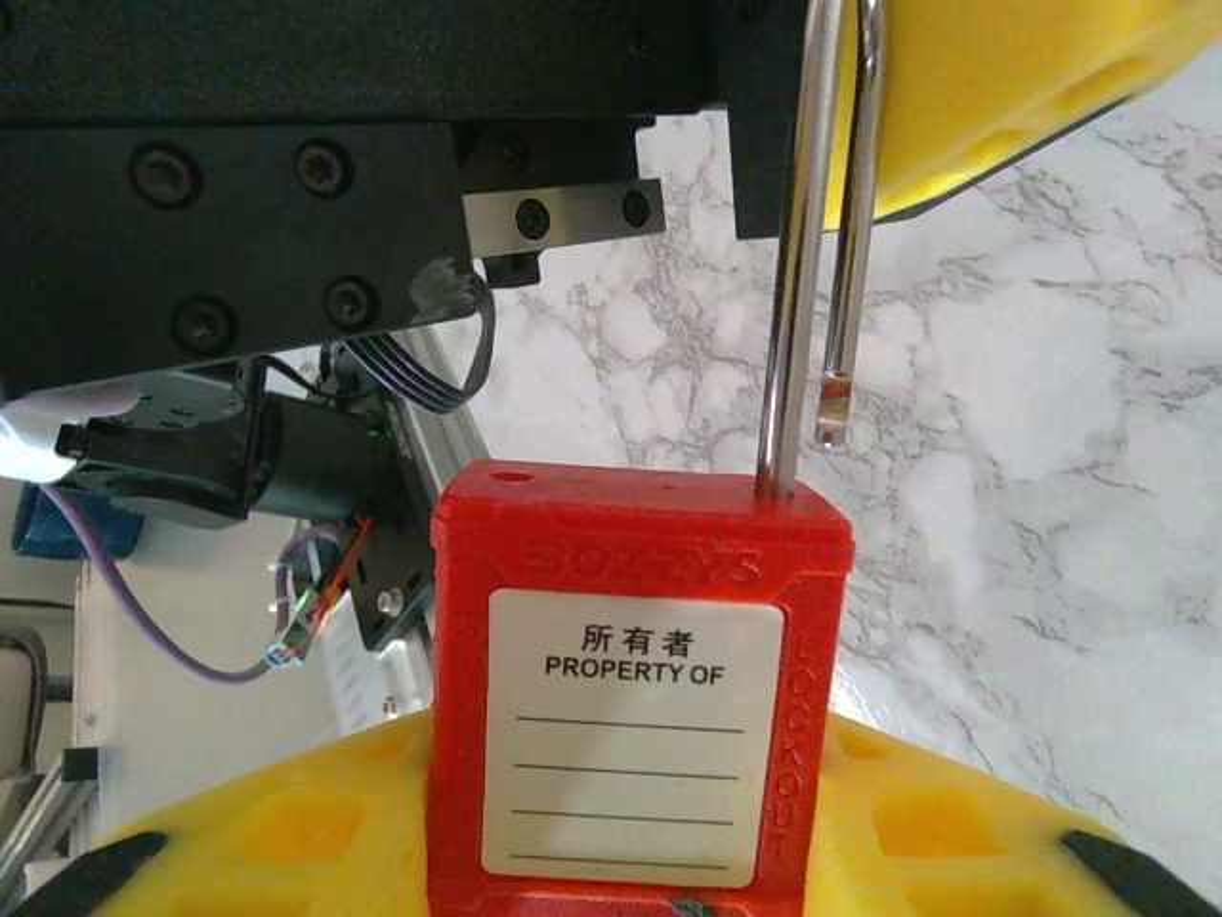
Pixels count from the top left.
Estimate how far from the lens the white label is. Measure in meters.
Answer: 0.068 m
Could you tell me the width of the white label? Measure in meters.
Answer: 0.026 m
For this image, determine the depth of the red lock. Measure in meters.
Answer: 0.067 m
